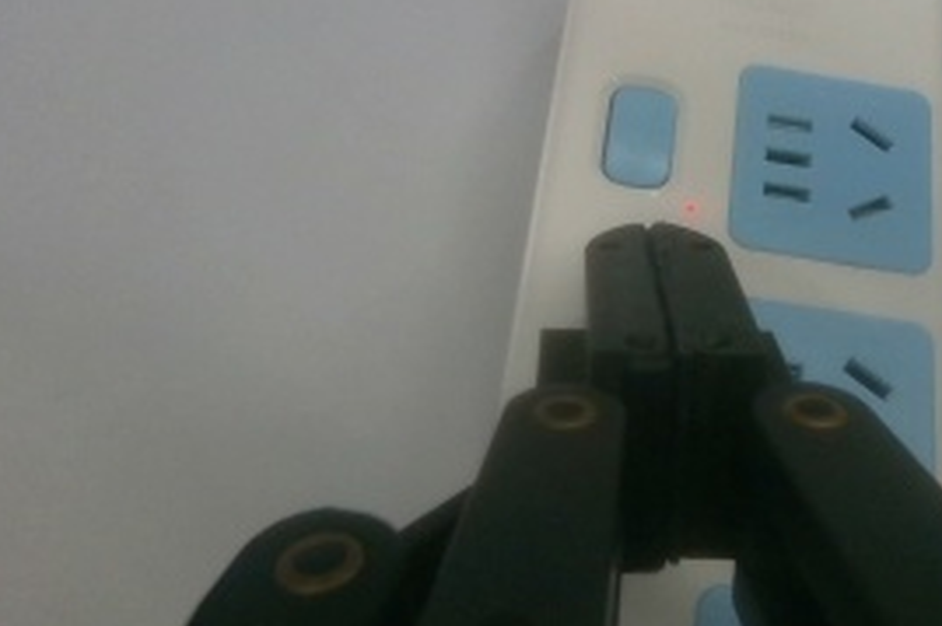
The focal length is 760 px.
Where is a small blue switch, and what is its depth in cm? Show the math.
Location: (639, 117)
Opposite edges: (606, 132), (675, 142)
Size in pixels = sqrt((675 - 606)**2 + (142 - 132)**2) = 70 px
Real size ~ 1.2 cm
Depth = focal length * real size / size in pixels = 760 * 1.2 / 70 = 13.0 cm
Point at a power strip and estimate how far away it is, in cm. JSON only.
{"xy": [754, 96], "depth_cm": 13.3}
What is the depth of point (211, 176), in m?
0.151
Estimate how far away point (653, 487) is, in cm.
7.8
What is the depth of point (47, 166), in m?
0.149
